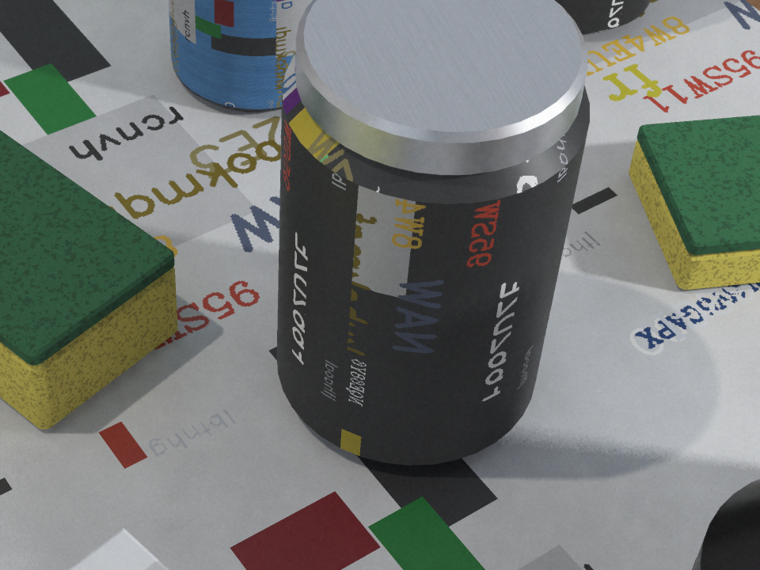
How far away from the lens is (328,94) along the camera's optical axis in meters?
0.405

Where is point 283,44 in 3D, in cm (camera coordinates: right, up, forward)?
(-3.6, 8.9, 58.2)

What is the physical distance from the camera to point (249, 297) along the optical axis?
0.542 m

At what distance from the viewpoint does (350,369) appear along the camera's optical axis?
1.522 feet

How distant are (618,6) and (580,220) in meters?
0.112

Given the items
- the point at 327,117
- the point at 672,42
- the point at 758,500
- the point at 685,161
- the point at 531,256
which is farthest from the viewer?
the point at 672,42

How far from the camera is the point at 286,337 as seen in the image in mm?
485

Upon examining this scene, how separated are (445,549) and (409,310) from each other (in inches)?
3.28

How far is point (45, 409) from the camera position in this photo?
489 mm

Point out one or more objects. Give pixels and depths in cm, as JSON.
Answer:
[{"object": "jar", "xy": [424, 217], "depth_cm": 41.1}]

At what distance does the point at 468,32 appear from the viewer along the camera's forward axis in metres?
0.425

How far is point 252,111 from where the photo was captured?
23.80 inches

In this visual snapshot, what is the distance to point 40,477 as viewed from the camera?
0.485 meters

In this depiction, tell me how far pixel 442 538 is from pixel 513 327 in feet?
0.235

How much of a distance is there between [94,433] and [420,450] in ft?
0.341

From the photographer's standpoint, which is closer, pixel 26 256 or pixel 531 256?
pixel 531 256

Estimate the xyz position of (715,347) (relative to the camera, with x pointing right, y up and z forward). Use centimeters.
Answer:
(11.5, -2.1, 54.0)

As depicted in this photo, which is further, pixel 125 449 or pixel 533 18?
pixel 125 449
